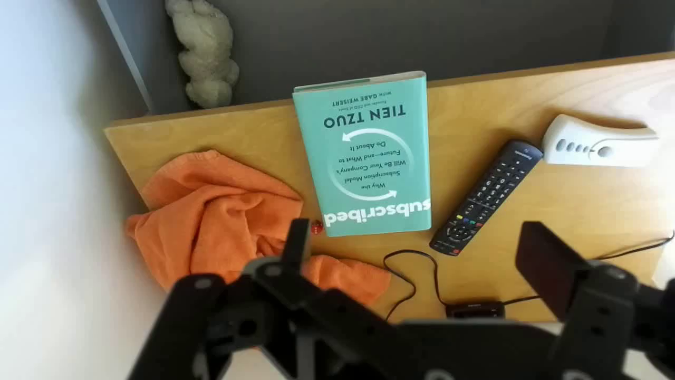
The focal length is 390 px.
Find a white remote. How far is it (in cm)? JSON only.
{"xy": [596, 142], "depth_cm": 45.8}
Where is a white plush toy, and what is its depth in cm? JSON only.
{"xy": [205, 53], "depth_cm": 63.0}
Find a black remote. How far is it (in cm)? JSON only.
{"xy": [485, 197], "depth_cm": 53.0}
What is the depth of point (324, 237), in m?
0.64
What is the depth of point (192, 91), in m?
0.68
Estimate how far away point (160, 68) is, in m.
0.62
